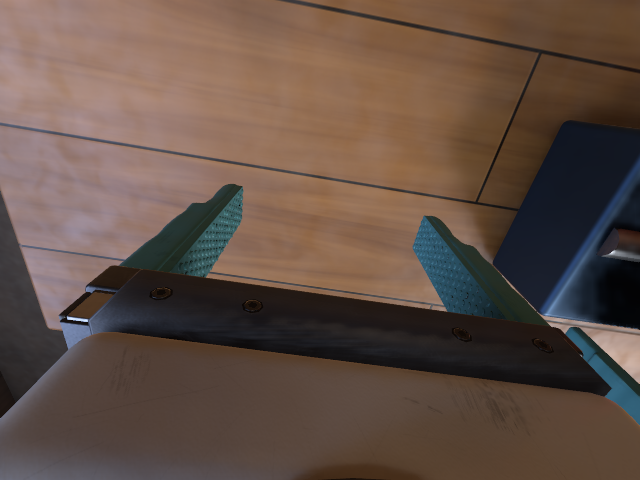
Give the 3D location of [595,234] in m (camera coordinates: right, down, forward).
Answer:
(0.185, -0.004, 0.199)

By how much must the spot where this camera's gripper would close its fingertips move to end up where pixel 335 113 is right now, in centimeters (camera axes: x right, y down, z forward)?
(0.5, -8.9, 5.5)

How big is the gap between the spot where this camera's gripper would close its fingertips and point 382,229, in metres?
0.115

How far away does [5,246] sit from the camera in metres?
1.134

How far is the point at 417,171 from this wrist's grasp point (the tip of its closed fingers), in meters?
0.118

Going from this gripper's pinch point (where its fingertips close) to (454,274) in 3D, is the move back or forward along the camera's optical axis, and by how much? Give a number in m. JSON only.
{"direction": "back", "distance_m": 0.050}

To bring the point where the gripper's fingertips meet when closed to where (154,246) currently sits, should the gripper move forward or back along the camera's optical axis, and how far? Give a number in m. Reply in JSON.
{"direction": "back", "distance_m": 0.083}

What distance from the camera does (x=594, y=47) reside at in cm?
21.7

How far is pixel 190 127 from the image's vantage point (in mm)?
246

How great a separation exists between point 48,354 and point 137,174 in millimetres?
1707

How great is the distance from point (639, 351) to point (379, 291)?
1.085 ft

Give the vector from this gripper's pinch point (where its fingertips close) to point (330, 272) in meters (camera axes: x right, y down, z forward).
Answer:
(0.004, 0.048, 0.125)

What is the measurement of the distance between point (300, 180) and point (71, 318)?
0.212m

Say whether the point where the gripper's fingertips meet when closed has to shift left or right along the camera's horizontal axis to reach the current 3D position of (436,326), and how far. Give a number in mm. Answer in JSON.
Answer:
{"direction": "right", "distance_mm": 21}

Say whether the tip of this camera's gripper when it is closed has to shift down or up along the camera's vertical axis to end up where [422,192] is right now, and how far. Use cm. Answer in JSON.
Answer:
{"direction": "up", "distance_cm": 3.0}

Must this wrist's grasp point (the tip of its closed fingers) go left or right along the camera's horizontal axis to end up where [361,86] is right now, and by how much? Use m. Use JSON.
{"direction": "right", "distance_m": 0.025}

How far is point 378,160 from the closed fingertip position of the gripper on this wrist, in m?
0.100

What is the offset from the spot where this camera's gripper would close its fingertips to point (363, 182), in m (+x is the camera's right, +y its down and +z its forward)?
(0.032, -0.038, 0.080)

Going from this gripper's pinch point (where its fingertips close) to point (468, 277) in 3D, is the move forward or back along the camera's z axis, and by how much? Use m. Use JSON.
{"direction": "back", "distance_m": 0.061}

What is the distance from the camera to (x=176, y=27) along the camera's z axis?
21.5cm
